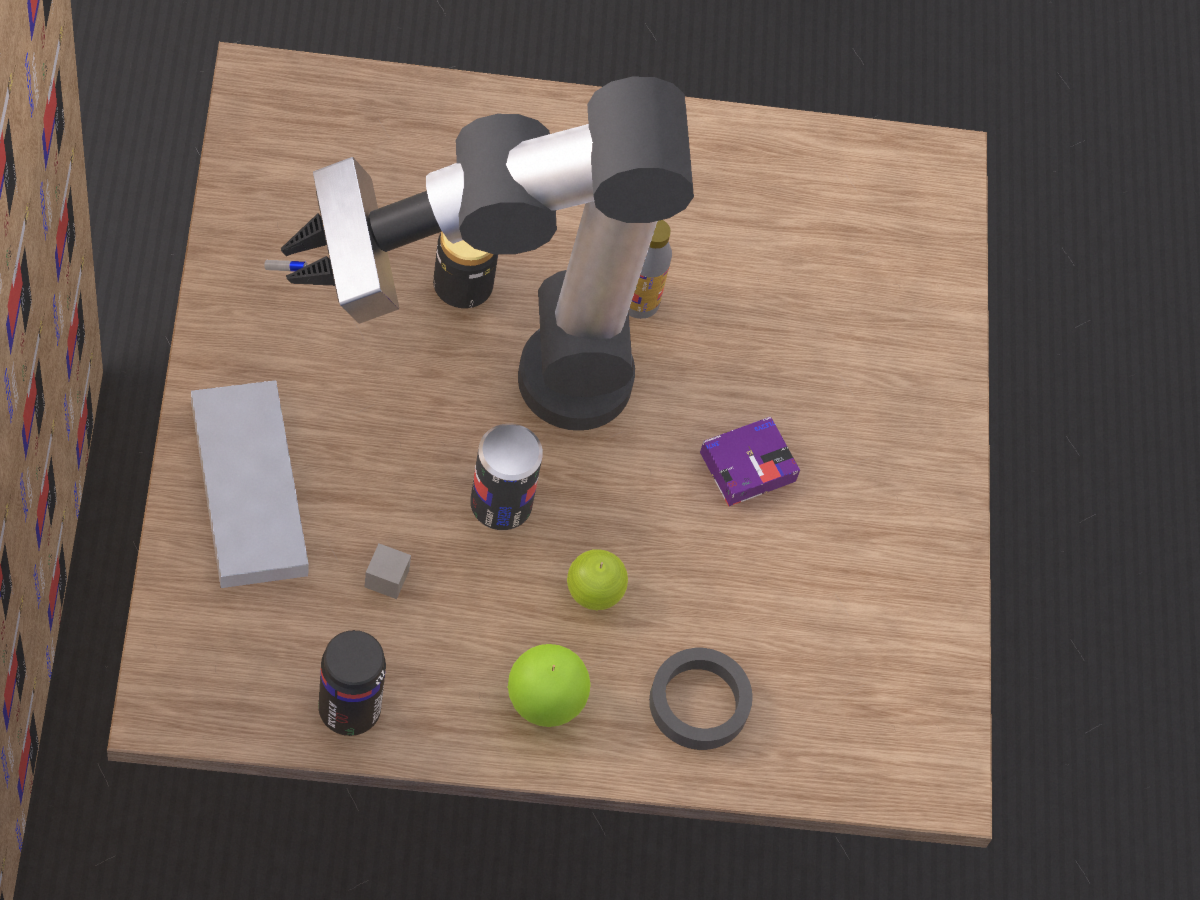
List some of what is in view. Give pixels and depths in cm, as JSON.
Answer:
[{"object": "can", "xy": [506, 476], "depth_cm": 281.6}, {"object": "jar", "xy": [463, 273], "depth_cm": 297.6}]

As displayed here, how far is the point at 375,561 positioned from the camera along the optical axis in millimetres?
2848

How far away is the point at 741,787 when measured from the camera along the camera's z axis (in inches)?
110.81

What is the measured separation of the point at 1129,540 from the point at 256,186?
4.867 ft

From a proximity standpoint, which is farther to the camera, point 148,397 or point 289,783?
point 148,397

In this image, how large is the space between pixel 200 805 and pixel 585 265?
1.172 metres

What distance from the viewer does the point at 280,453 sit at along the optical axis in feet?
9.526

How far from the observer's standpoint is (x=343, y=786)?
11.928ft

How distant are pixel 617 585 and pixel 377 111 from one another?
26.16 inches

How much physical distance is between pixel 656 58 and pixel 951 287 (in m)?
1.236

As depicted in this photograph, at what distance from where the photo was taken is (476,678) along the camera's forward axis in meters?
2.838

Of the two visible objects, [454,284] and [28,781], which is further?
[28,781]

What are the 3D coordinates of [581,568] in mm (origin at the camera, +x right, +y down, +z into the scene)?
(-19, 122, 2852)

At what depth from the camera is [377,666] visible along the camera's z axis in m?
2.691

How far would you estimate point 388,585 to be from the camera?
9.348ft

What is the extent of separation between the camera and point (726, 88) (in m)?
4.242

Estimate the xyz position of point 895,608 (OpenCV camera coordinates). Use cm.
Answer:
(31.2, 16.8, 293.1)

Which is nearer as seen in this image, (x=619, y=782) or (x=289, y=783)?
(x=619, y=782)
